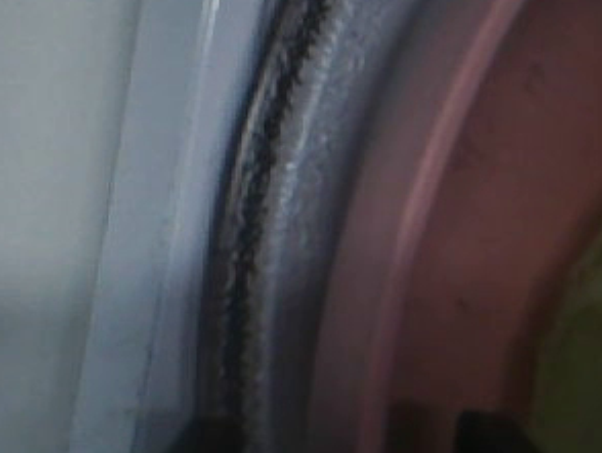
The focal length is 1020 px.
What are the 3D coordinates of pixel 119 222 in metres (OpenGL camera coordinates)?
(-0.028, 0.001, -0.160)

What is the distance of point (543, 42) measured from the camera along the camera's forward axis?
0.151m

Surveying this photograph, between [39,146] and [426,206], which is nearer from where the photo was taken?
[426,206]

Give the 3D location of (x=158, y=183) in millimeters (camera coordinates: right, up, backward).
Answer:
(-20, 6, -145)

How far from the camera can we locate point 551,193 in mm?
154

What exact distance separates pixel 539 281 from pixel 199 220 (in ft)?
0.172

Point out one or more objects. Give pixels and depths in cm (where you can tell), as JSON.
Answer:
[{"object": "pink plate", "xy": [512, 183], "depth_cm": 15.1}, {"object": "round glass tray", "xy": [308, 83]}]

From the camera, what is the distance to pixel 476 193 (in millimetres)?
148

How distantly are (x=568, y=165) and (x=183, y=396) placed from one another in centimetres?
6.7

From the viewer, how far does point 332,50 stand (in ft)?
0.454

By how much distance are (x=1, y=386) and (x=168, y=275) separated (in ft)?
0.194

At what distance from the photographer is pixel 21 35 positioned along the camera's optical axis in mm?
179

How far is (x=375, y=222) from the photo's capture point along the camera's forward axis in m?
0.122

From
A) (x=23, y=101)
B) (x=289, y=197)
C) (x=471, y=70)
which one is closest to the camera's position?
(x=471, y=70)

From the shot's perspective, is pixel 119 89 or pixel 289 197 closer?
pixel 289 197

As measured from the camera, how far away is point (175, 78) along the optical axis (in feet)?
0.478

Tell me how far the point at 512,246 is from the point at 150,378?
56 mm

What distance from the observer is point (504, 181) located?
0.492 ft
